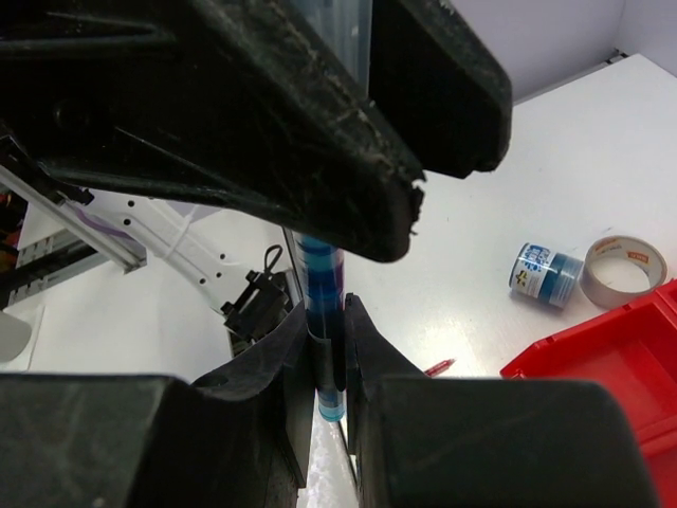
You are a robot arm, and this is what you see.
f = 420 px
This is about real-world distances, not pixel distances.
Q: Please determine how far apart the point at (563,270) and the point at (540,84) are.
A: 19in
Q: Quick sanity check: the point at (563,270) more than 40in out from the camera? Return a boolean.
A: false
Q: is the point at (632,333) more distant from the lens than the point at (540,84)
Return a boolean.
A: false
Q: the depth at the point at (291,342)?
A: 4in
